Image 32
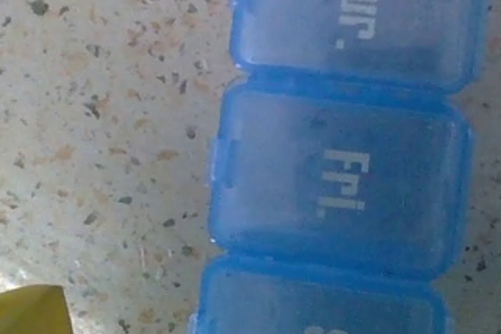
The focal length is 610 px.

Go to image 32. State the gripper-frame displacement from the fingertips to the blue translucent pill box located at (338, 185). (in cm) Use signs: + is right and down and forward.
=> [0.6, -1.5, 1.3]
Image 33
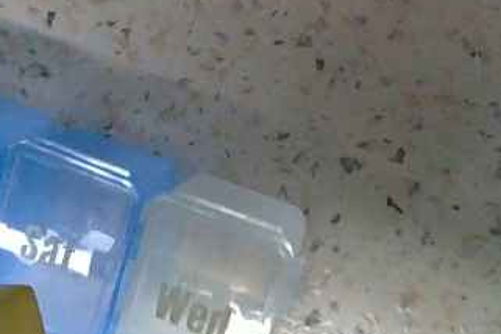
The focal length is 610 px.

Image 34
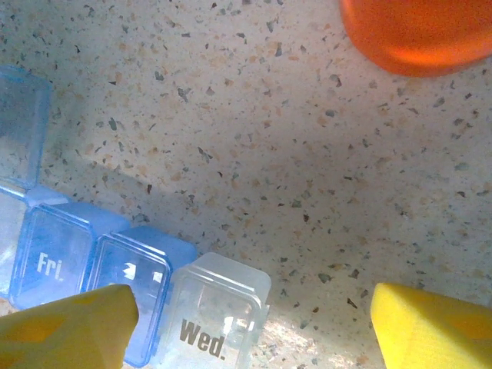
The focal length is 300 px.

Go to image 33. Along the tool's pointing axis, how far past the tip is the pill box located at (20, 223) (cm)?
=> 2.2
